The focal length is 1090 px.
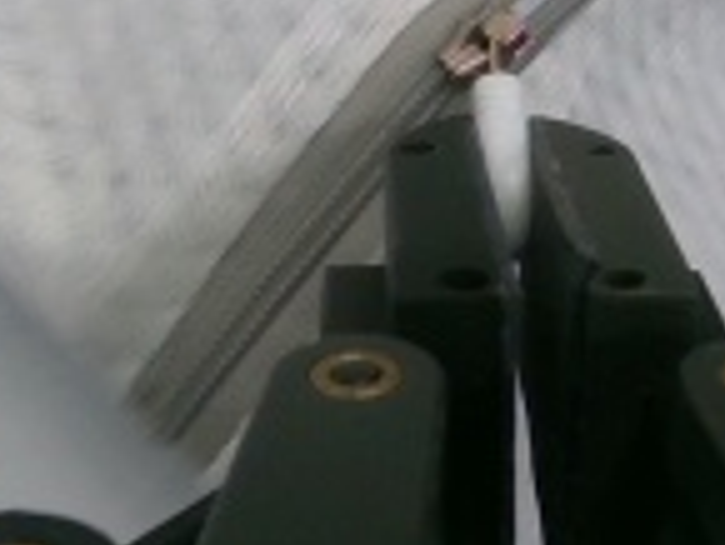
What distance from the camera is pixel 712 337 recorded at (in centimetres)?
8.3

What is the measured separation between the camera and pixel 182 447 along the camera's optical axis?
0.12 m

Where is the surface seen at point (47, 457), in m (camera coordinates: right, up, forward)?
(-0.036, -0.021, 0.129)

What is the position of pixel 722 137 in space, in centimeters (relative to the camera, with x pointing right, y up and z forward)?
(5.8, 2.2, 17.0)

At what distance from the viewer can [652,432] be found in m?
0.08

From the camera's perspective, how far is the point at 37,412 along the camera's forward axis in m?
0.13

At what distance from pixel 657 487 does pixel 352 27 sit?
6.8cm

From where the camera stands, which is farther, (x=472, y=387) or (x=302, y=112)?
(x=302, y=112)

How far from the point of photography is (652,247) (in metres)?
0.09

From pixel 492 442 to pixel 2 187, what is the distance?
0.07 m

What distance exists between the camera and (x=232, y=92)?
12.5cm

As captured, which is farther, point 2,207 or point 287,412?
point 2,207

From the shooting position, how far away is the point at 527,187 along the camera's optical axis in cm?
10.8

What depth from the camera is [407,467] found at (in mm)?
68

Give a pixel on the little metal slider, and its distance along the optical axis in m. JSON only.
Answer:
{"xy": [487, 47], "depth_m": 0.134}

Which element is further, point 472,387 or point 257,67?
point 257,67
